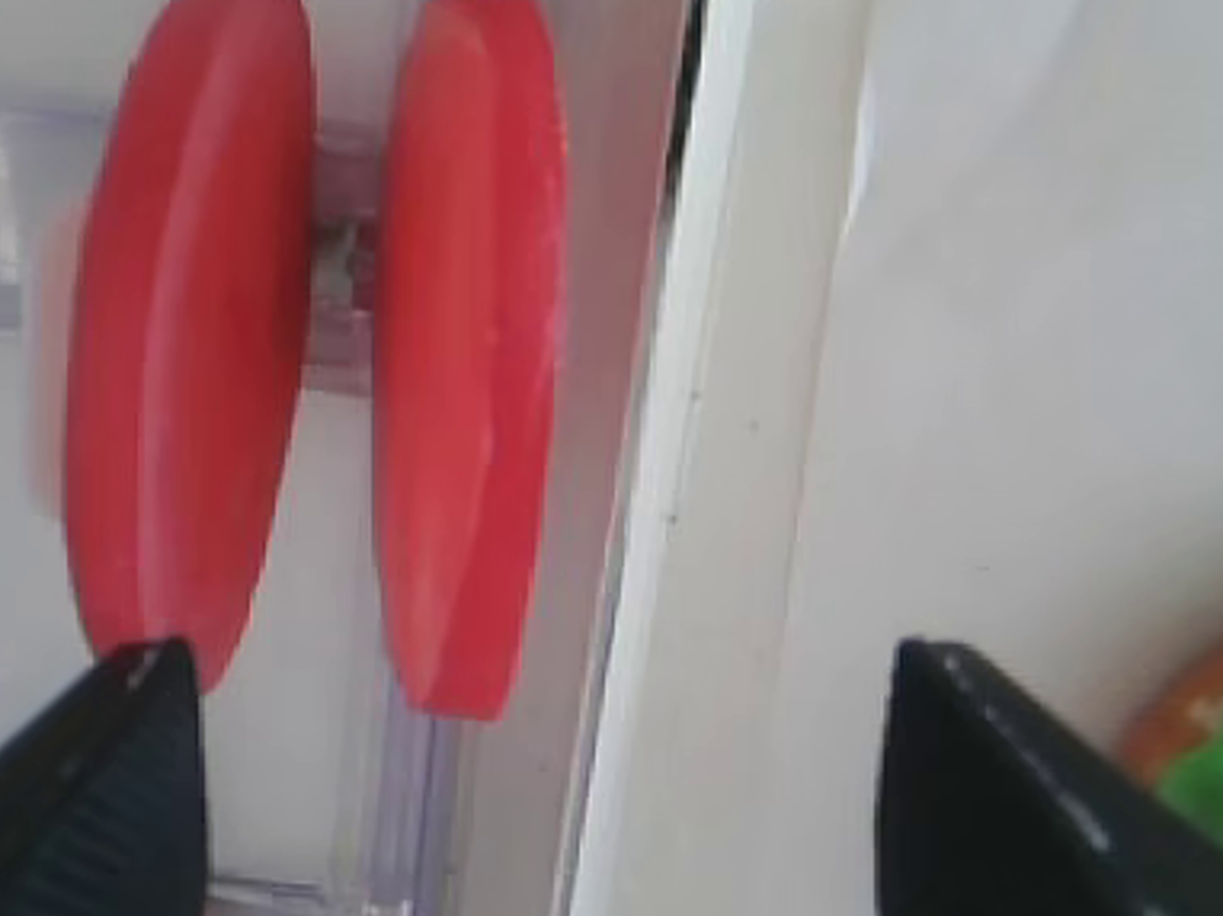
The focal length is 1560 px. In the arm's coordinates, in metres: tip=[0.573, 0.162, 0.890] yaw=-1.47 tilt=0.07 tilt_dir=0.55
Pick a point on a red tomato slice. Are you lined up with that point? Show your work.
Red tomato slice: at (469, 331)
Spot straight below the gripper: (548, 568)
Offset right in the image ≈ -0.008 m
Offset up in the image ≈ 0.021 m
Image right, in the arm's axes = (cos(yaw), sin(yaw)) = (cos(-1.47), sin(-1.47)) = (0.101, -0.995)
Image up, in the arm's axes = (-sin(yaw), cos(yaw)) = (0.995, 0.101)
Move = offset right × image right + offset up × image up = -0.008 × (0.101, -0.995) + 0.021 × (0.995, 0.101) = (0.020, 0.010) m
Target = tip + move = (0.573, 0.162) + (0.020, 0.010) = (0.593, 0.172) m
Distance to move = √(0.020² + 0.010²) = 0.022 m
Lined up (within 0.02 m)? 0.022 ≥ 0.02, so no
